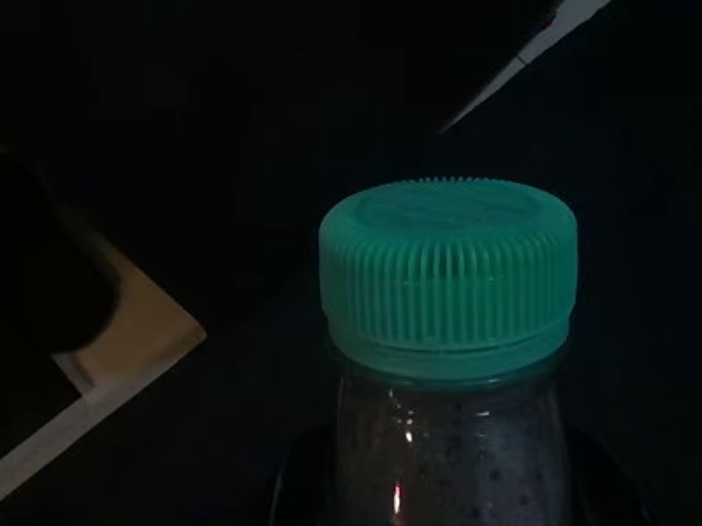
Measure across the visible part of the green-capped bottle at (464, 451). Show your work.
Real size ≈ 2.6 cm
Edge pixels: (335, 452), (566, 451)
Apparent size = √((566 − 335)² + (452 − 451)²) = 231 px
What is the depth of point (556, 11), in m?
0.736
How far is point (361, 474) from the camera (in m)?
0.078
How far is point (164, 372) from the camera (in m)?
0.665
